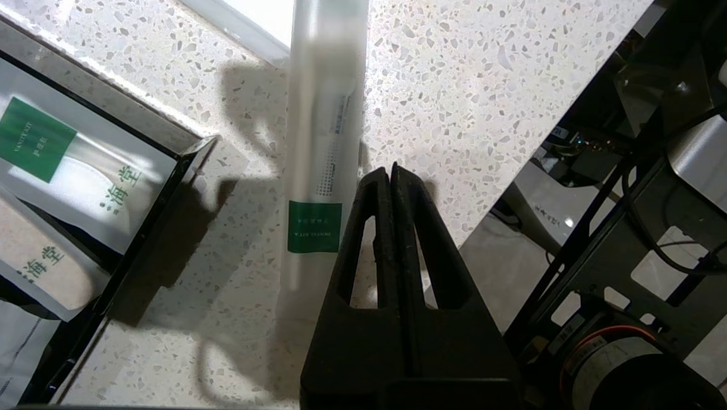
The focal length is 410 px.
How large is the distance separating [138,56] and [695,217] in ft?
1.343

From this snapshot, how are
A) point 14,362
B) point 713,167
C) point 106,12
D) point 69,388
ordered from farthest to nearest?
1. point 713,167
2. point 69,388
3. point 14,362
4. point 106,12

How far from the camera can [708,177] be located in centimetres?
31.8

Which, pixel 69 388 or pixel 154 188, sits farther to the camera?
pixel 69 388

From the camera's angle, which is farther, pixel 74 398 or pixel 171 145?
pixel 74 398

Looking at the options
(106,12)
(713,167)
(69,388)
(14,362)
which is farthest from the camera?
(713,167)

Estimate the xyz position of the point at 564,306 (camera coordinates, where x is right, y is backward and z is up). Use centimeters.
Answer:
(16.9, -34.7, -8.5)

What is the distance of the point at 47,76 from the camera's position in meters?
0.183

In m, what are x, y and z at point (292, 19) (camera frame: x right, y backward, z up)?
(-0.035, -0.201, 0.091)

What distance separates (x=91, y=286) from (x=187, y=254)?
0.049 metres

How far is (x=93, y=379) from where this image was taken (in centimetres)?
24.1

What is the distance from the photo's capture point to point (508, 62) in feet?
0.709

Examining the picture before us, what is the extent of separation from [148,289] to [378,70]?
0.175m

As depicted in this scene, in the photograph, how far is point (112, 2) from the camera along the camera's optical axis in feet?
0.618

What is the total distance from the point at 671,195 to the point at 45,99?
16.27 inches

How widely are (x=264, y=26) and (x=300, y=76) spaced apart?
0.100ft

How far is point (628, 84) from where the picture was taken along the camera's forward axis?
1.442ft

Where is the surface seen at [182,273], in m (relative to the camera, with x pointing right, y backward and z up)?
(-0.102, -0.229, -0.038)

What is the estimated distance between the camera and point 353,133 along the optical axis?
0.211 meters

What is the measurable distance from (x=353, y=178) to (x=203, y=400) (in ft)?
0.552

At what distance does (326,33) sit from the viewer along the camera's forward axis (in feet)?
0.639

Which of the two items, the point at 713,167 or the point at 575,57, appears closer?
the point at 575,57

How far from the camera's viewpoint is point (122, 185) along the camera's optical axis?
19.2cm
